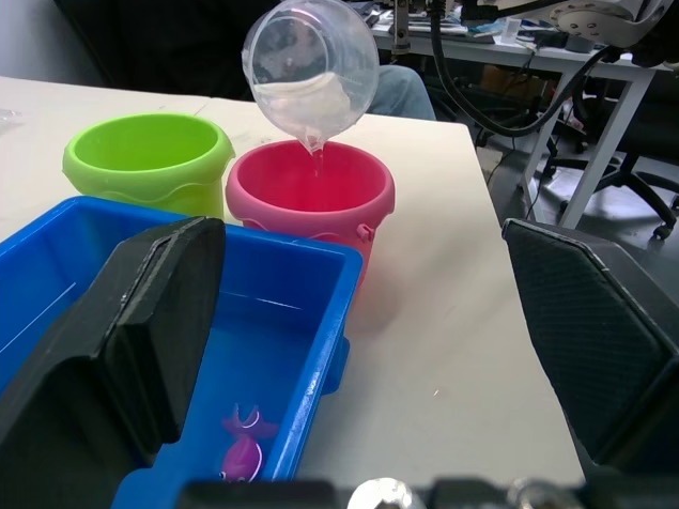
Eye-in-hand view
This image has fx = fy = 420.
Prompt: Could you estimate how far the spot at x=106, y=490 is from the camera? Answer in cm. No need to be exact.
Response: 6 cm

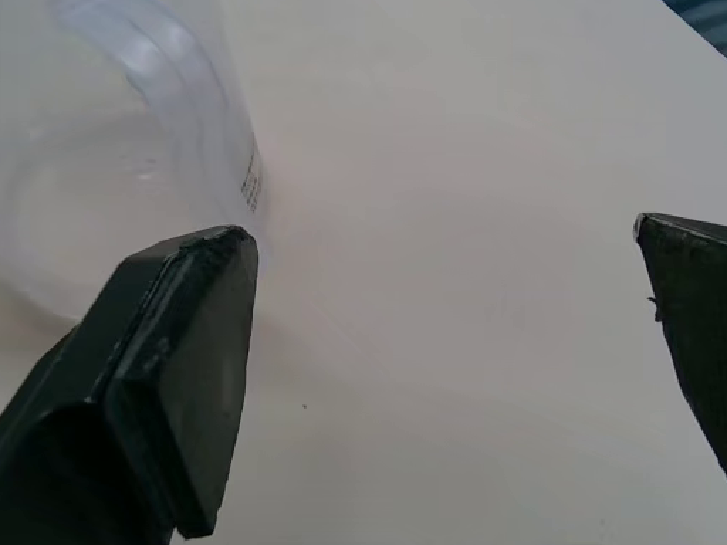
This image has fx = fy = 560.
Prompt: Could you estimate how far the spot at x=223, y=256 is from the camera? Answer in cm. No need to be exact.
Response: 8 cm

